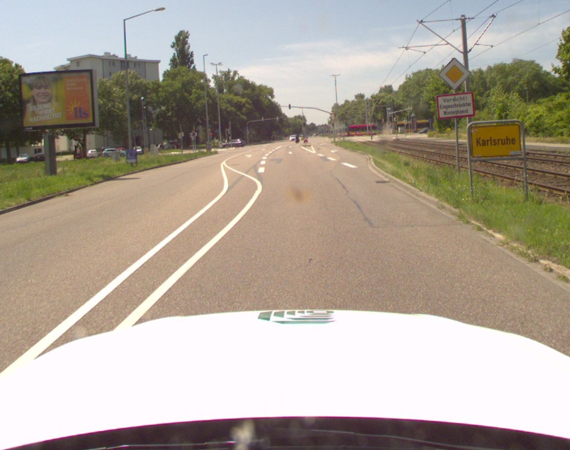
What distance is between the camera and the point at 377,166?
1917cm

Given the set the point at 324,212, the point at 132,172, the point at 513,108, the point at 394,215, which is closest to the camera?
the point at 394,215

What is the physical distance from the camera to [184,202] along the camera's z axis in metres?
11.8

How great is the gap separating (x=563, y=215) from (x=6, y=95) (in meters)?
66.9

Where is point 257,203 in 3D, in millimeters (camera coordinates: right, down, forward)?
(-620, -515, 10757)

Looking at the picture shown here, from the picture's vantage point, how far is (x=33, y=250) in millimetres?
7128

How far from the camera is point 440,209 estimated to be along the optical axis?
9109 mm

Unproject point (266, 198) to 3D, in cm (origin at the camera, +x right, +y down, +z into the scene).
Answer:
(-45, -69, 1164)

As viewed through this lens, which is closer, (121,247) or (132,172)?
(121,247)

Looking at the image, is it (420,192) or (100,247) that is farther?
(420,192)

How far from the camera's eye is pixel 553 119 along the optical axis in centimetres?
3530

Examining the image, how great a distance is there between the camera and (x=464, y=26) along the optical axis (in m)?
22.9

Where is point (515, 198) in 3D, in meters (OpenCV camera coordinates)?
(4.15, -0.48, 8.40)

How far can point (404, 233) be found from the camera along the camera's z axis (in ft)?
23.6

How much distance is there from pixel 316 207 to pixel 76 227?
185 inches

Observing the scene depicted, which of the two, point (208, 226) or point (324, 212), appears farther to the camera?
point (324, 212)

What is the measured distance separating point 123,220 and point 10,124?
61.5 metres

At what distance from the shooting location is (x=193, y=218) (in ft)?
29.9

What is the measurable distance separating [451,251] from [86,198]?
39.9 ft

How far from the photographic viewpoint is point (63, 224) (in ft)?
30.9

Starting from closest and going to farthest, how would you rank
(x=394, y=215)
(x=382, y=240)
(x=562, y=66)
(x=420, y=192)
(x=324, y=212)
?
(x=382, y=240), (x=394, y=215), (x=324, y=212), (x=420, y=192), (x=562, y=66)

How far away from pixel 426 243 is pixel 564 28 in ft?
110

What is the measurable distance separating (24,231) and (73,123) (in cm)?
1541
